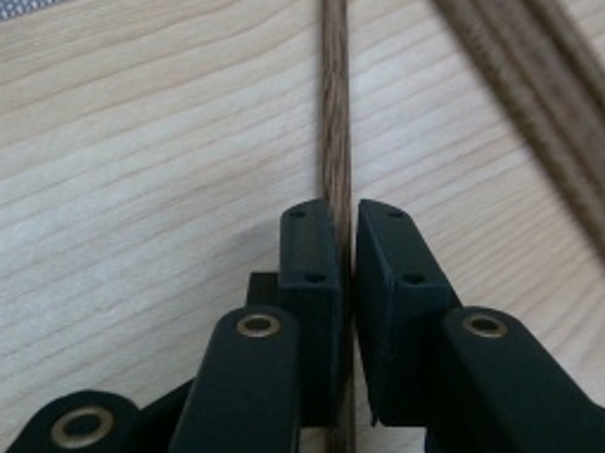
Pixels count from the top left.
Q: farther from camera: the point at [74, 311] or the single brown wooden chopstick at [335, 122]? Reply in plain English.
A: Looks like the single brown wooden chopstick at [335, 122].
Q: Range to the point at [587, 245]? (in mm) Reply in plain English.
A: 121 mm from the camera.
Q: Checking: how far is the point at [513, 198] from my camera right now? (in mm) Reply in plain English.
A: The depth is 125 mm.
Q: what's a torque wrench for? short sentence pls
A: It tightens bolts or nuts to a set torque.
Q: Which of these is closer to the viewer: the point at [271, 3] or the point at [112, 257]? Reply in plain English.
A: That would be the point at [112, 257].
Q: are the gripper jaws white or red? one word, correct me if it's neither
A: Black
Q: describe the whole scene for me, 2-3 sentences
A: A black two-jaw gripper is positioned around a thin brown wooden stick lying on a pale wood-grain surface. More brown stick-like pieces lie at an angle in the upper right, out of focus. A bit of grey-blue textured material shows in the top left corner.
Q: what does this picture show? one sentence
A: A close-up of a black gripper with its jaws on either side of a slim brown wooden stick on a light wood-grain surface.
